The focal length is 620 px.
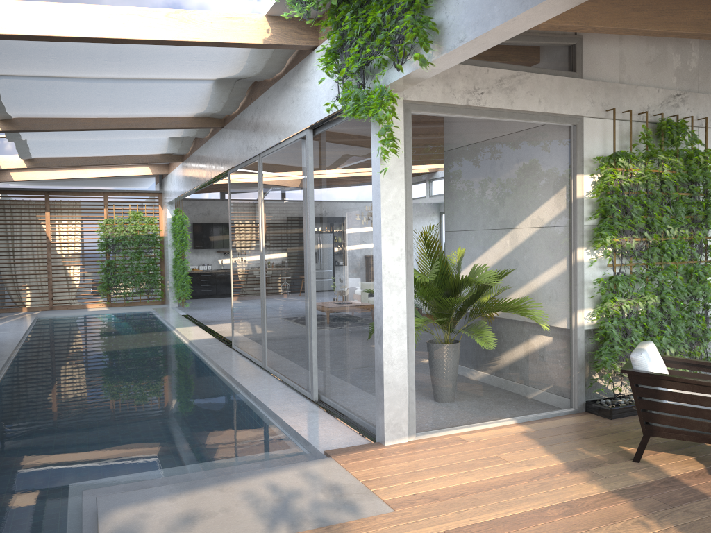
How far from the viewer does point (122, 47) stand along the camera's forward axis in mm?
5776

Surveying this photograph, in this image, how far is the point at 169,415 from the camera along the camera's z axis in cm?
602

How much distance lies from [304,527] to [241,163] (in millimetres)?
6081

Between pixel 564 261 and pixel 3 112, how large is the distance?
275 inches

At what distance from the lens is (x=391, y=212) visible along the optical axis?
15.4ft

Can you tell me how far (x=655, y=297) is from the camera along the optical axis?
5709 mm

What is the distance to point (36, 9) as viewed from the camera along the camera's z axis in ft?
15.8

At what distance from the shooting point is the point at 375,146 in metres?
4.71

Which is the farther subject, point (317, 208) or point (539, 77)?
point (317, 208)

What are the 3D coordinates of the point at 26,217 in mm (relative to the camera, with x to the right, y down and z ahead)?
(-8618, -1280, 16107)

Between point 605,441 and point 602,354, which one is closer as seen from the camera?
point 605,441

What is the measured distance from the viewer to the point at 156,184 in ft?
55.4

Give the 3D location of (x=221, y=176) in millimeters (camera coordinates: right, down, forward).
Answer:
(-2226, -1490, 10201)

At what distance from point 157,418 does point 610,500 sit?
4.08 m

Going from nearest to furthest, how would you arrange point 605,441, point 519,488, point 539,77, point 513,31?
point 513,31 < point 519,488 < point 605,441 < point 539,77

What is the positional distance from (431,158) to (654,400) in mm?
2392

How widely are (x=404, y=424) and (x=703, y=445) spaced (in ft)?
7.30

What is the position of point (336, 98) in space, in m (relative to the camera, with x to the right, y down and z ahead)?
(-0.15, -1.33, 4.88)

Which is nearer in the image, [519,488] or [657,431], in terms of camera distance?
[519,488]

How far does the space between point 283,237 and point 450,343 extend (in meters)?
2.69

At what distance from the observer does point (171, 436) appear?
17.6 feet

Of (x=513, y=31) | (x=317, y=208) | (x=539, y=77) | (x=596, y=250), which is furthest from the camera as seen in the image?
(x=317, y=208)

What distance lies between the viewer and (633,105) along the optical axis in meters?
5.68
